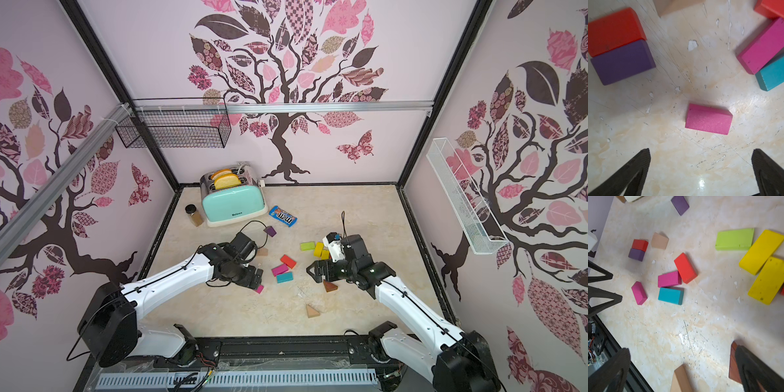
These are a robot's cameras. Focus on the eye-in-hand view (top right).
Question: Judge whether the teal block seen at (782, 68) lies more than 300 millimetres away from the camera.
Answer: No

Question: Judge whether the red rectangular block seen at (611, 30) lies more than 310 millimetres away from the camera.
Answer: No

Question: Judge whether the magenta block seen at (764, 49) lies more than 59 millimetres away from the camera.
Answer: Yes

